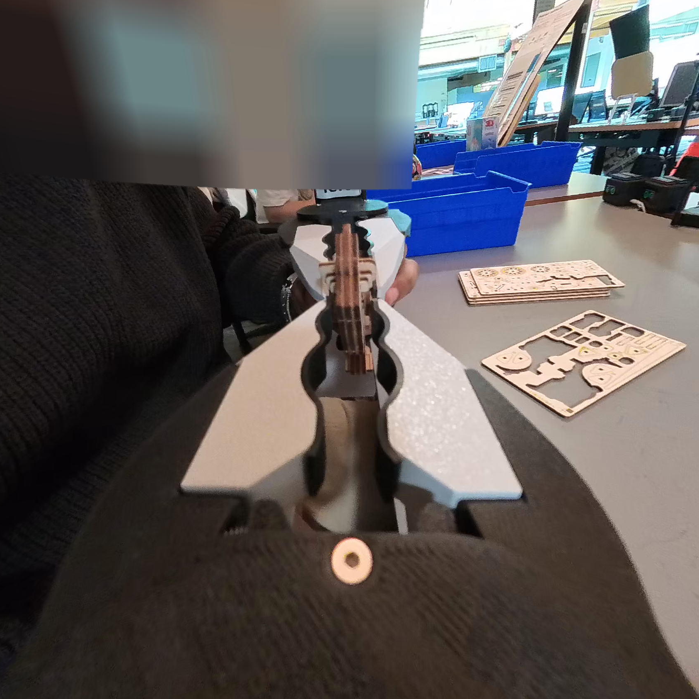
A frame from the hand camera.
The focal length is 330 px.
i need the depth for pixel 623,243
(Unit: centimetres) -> Approx. 53.2 centimetres.
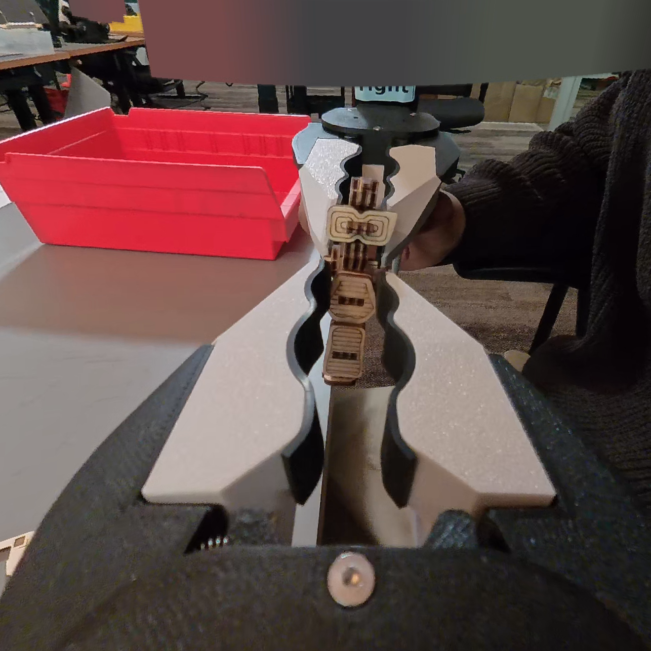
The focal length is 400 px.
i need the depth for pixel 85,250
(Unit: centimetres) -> Approx. 45.7 centimetres.
